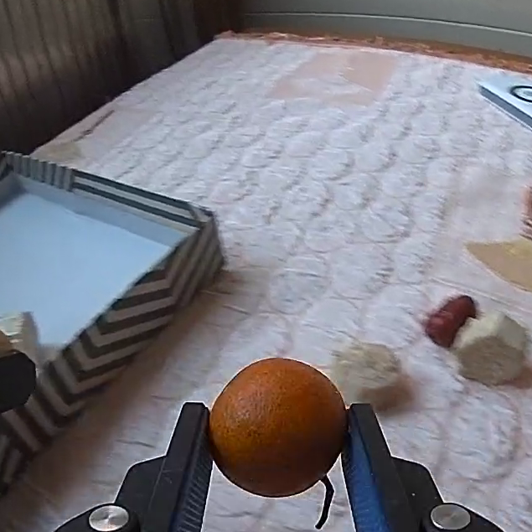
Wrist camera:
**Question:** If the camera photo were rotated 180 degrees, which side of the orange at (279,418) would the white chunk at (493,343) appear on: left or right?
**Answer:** Left.

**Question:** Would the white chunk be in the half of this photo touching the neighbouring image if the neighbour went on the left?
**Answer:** No.

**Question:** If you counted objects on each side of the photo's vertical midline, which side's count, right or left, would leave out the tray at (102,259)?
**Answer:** Right.

